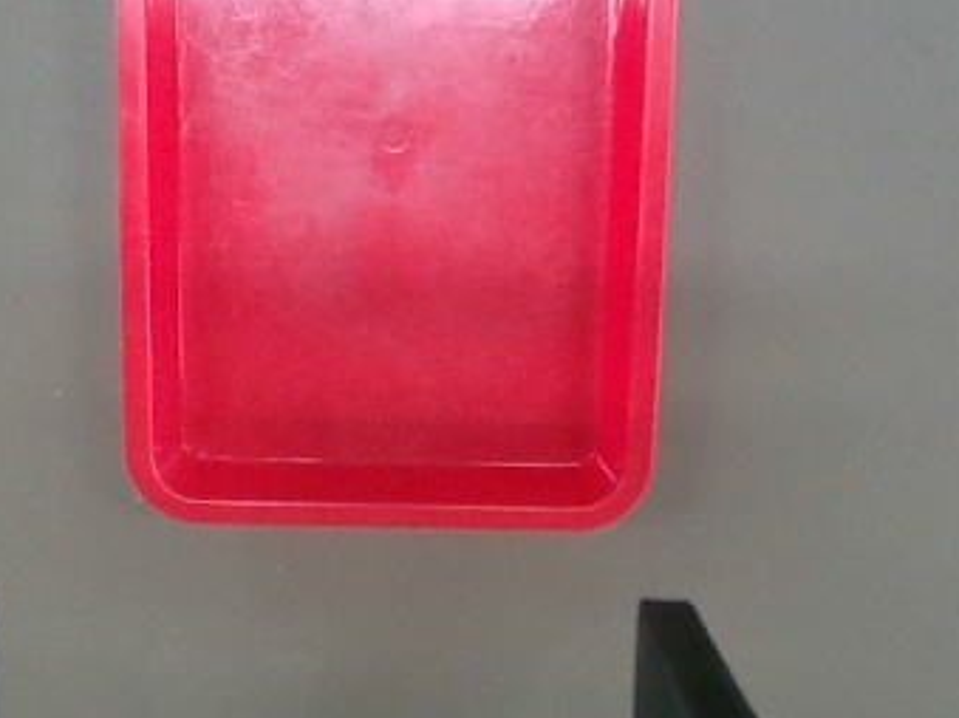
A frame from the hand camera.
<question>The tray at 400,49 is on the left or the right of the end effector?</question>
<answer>Right, I think.</answer>
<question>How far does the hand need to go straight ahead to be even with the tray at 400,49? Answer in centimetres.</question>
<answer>39.4 cm ahead.</answer>
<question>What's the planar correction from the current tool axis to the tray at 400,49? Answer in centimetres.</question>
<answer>Shift 1.6 cm right and 10.2 cm up.</answer>
